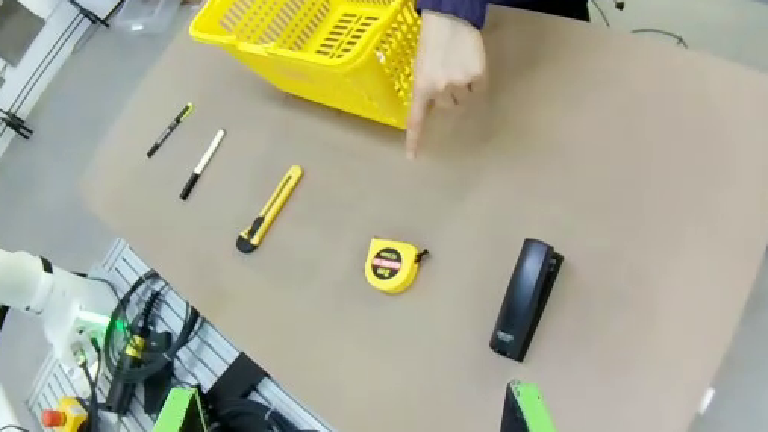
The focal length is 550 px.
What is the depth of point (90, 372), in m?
1.01
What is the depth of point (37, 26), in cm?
370.8
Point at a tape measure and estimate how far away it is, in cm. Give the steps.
Location: (390, 270)
Edges: (384, 292), (401, 243)
Apparent span = √((401 − 384)² + (292 − 243)²) = 52 px
True span ≈ 5.9 cm
Depth = focal length × true span ÷ apparent span = 550 × 5.9 ÷ 52 = 62.4 cm
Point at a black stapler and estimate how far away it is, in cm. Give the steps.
Location: (536, 267)
Edges: (503, 354), (546, 244)
Apparent span = √((546 − 503)² + (354 − 244)²) = 118 px
True span ≈ 11.3 cm
Depth = focal length × true span ÷ apparent span = 550 × 11.3 ÷ 118 = 52.7 cm
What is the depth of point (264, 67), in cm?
75.8
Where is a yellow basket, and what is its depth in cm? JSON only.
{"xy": [311, 9], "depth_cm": 86.1}
